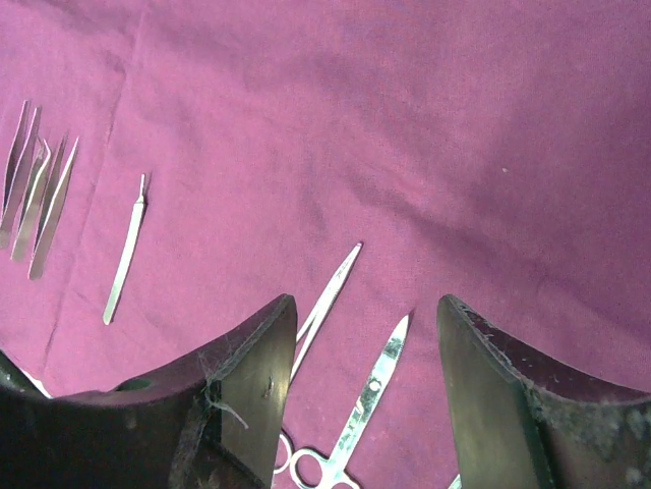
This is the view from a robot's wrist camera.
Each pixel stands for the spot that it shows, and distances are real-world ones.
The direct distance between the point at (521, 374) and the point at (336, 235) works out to 7.1in.
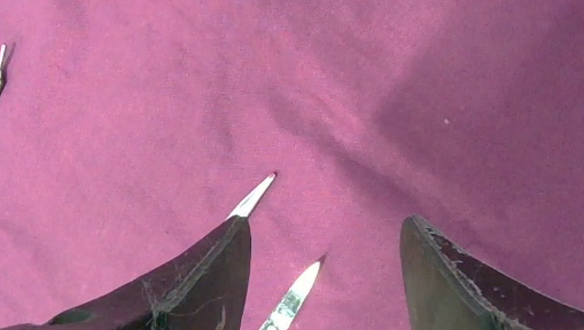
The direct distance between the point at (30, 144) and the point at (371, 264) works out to 8.0in.
